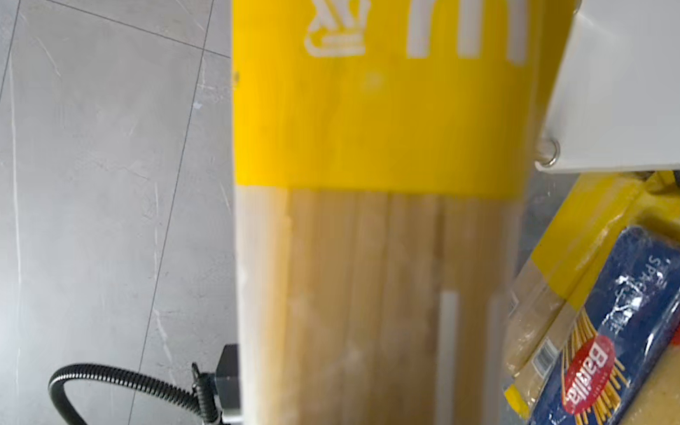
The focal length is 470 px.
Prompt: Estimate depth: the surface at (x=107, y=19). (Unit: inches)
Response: The camera is 28.1 inches from the surface at (x=107, y=19).

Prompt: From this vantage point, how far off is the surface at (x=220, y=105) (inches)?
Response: Maybe 30.8 inches.

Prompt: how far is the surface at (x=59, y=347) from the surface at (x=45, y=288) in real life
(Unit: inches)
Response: About 3.5 inches, straight-line.

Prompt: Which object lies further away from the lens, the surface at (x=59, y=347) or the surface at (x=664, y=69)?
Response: It would be the surface at (x=59, y=347).

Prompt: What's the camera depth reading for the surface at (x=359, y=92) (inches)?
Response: Roughly 2.2 inches.

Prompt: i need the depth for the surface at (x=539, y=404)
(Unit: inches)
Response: Approximately 19.0 inches.

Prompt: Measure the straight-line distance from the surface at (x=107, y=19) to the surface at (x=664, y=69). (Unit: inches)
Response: Roughly 28.7 inches.

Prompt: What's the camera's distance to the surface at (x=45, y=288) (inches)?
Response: Around 28.7 inches.

